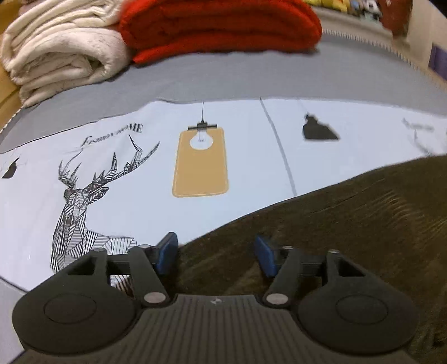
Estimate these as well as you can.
<question>depth of the pants seen at [349, 224]</question>
<answer>0.154 m</answer>
<question>How far is it from the pants seen at [349, 224] over to point [71, 151]?</question>
<answer>0.409 m</answer>
<question>Guess how far point [334, 49] is from the lens.</question>
<answer>0.590 m</answer>
<question>Report the point-to-point distance between point [358, 199] and point [105, 125].</question>
<answer>0.395 m</answer>
<question>From where the camera is, is point [105, 125] the more distant one compared to point [192, 179]? (yes/no)</question>
<answer>yes</answer>
<question>Of point [358, 199] and point [211, 157], which lies nearer to the camera?</question>
<answer>point [358, 199]</answer>
